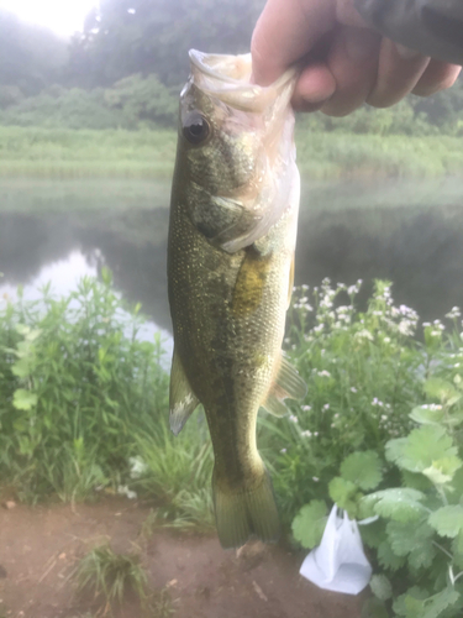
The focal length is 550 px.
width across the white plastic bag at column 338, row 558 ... 15.0 cm
